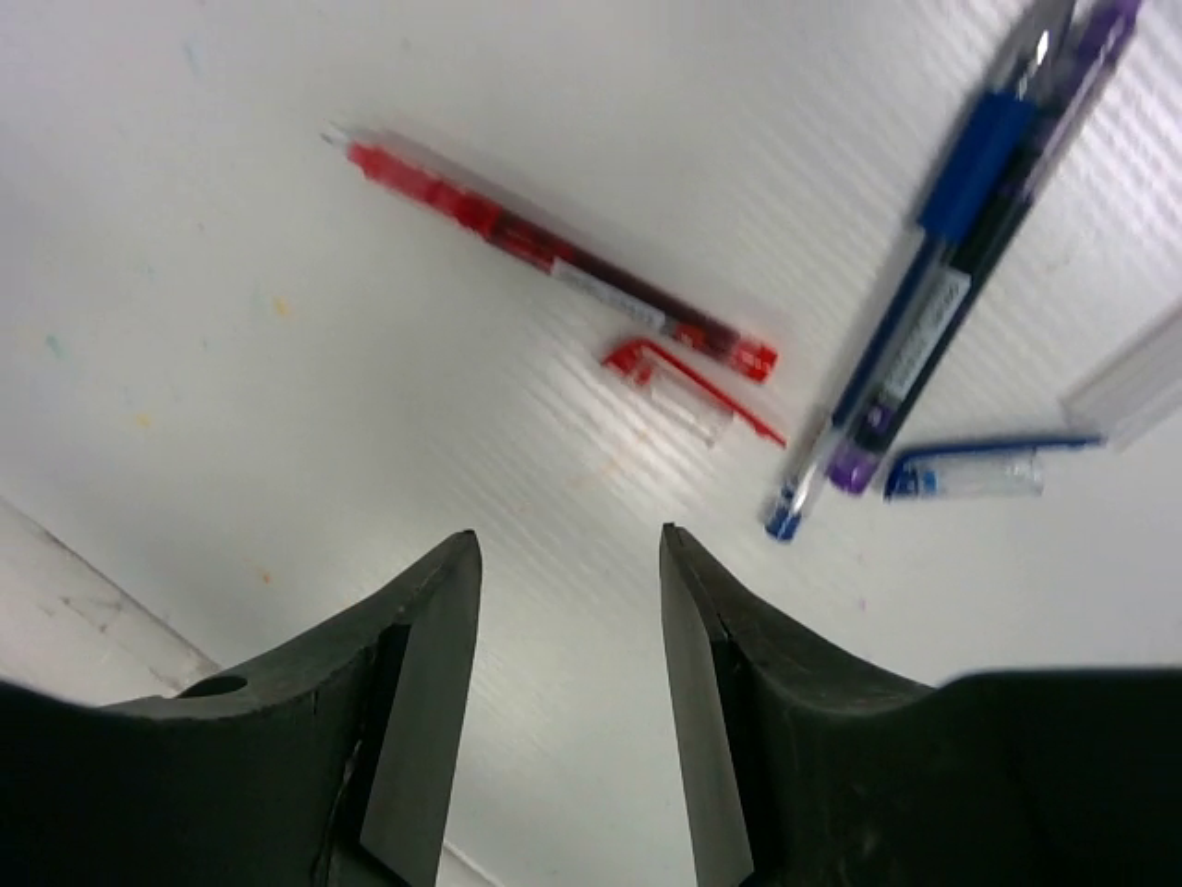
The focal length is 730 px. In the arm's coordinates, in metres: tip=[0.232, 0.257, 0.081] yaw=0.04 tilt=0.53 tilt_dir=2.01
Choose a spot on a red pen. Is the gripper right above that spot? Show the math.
Red pen: at (662, 313)
Spot straight below the gripper: (621, 442)
Offset right in the image: about 0.010 m
Offset up in the image: about 0.037 m
Image right, in the arm's axes = (cos(yaw), sin(yaw)) = (cos(0.04), sin(0.04)) = (0.999, 0.040)
Image up, in the arm's axes = (-sin(yaw), cos(yaw)) = (-0.040, 0.999)
Move = offset right * image right + offset up * image up = 0.010 * (0.999, 0.040) + 0.037 * (-0.040, 0.999) = (0.009, 0.037) m
Target = tip + move = (0.232, 0.257) + (0.009, 0.037) = (0.241, 0.294) m
Distance to move = sqrt(0.009^2 + 0.037^2) = 0.038 m
Lined up (within 0.02 m)? 0.038 >= 0.02, so no
